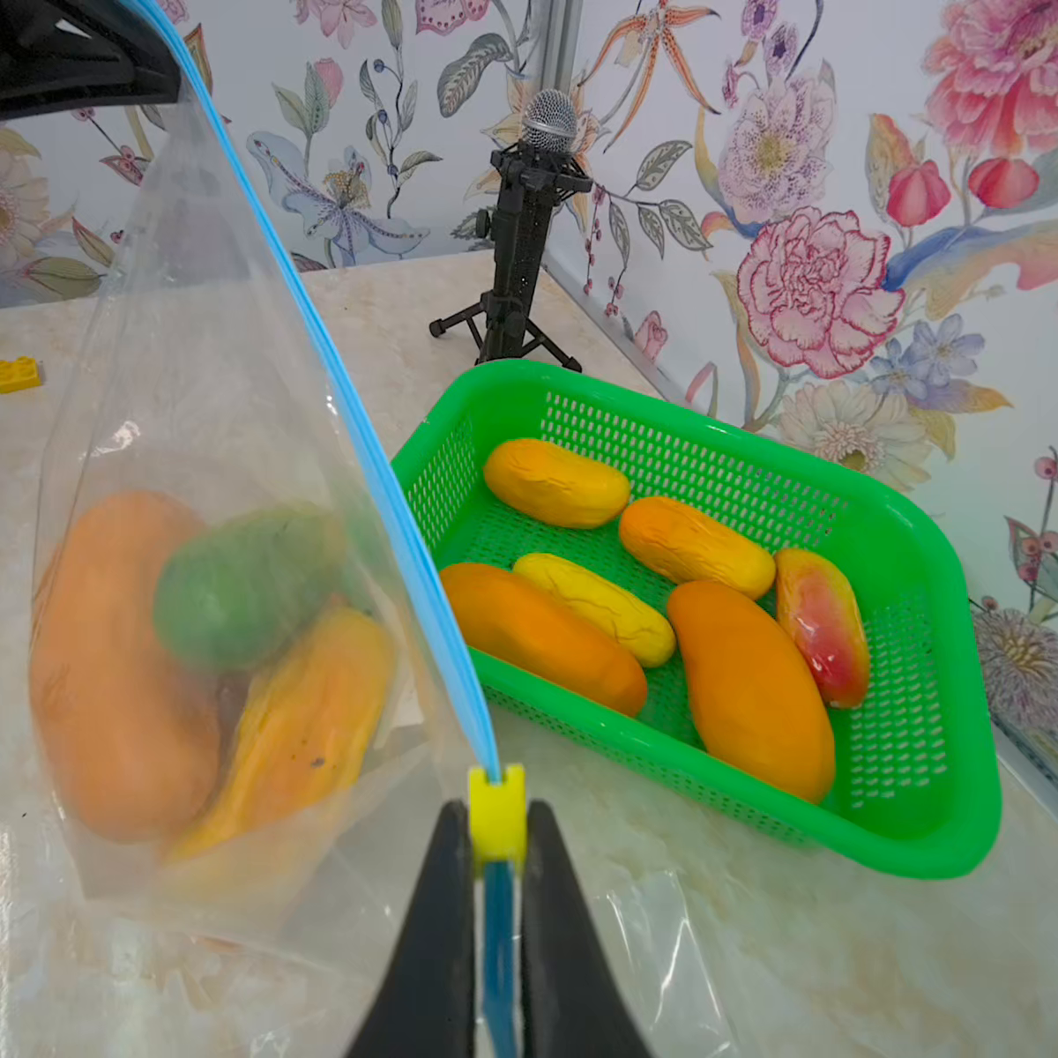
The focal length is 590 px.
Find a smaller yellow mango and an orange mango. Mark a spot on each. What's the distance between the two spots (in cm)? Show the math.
Smaller yellow mango: at (602, 604), depth ≈ 40.1 cm
Orange mango: at (820, 619), depth ≈ 40.7 cm
Offset in the image plane ≈ 15.1 cm
Depth offset = 40.7 - 40.1 = 0.6 cm
Distance = sqrt(offset in the image plane^2 + depth offset^2) = sqrt(15.1^2 + 0.6^2) = 15.1 cm
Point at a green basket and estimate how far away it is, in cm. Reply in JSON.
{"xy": [908, 813], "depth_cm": 31.7}
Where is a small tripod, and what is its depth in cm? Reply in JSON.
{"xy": [543, 178], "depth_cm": 49.0}
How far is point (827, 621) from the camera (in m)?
0.405
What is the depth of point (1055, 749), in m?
0.424
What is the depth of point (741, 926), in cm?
33.2
